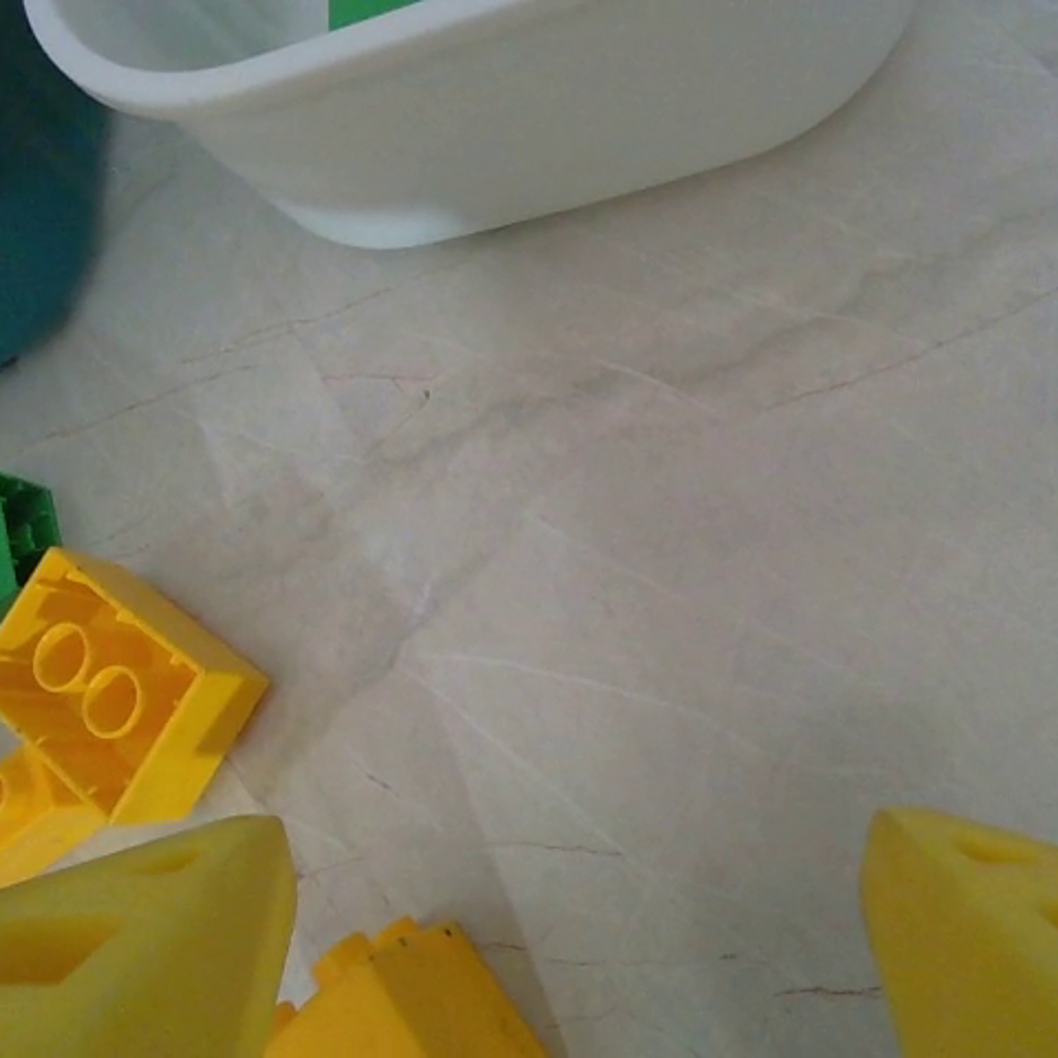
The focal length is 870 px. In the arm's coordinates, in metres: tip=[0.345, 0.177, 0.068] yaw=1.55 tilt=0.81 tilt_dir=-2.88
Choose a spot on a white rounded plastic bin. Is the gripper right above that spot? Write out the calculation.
White rounded plastic bin: at (435, 120)
Going straight down, the gripper lands at: (668, 841)
Offset right in the picture: about -0.024 m
Offset up in the picture: about 0.111 m
Picture right, in the arm's axes = (cos(yaw), sin(yaw)) = (cos(1.55), sin(1.55)) = (0.021, 1.000)
Picture up, in the arm's axes = (-sin(yaw), cos(yaw)) = (-1.000, 0.021)
Move = offset right * picture right + offset up * picture up = -0.024 * (0.021, 1.000) + 0.111 * (-1.000, 0.021) = (-0.112, -0.022) m
Target = tip + move = (0.345, 0.177) + (-0.112, -0.022) = (0.233, 0.155) m
Distance to move = sqrt((-0.112)^2 + (-0.022)^2) = 0.114 m
Lined up (within 0.02 m)? 0.114 >= 0.02, so no
